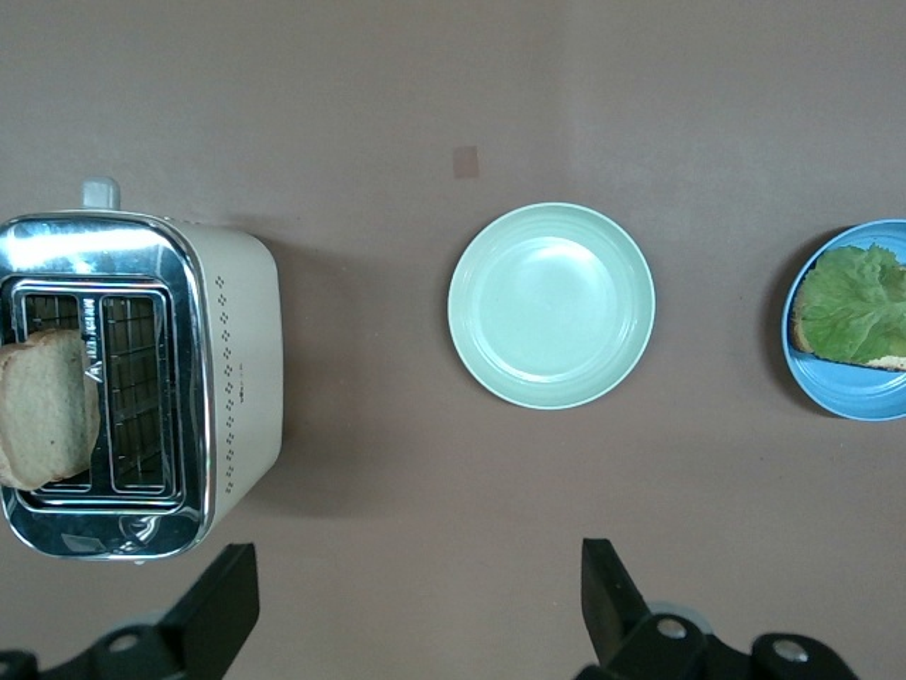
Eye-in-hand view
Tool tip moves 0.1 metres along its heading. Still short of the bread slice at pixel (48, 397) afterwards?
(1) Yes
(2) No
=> 1
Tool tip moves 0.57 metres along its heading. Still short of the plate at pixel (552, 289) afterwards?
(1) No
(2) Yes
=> 1
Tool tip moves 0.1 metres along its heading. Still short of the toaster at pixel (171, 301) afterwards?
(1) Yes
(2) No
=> 1
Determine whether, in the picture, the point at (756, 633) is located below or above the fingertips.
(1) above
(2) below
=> 2
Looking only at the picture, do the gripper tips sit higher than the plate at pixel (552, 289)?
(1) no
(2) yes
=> 1
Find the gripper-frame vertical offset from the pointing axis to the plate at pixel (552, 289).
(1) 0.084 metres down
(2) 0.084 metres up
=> 2
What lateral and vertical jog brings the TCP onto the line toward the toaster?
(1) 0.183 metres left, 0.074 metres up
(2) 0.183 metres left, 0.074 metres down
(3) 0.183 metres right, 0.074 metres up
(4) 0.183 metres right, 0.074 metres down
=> 1
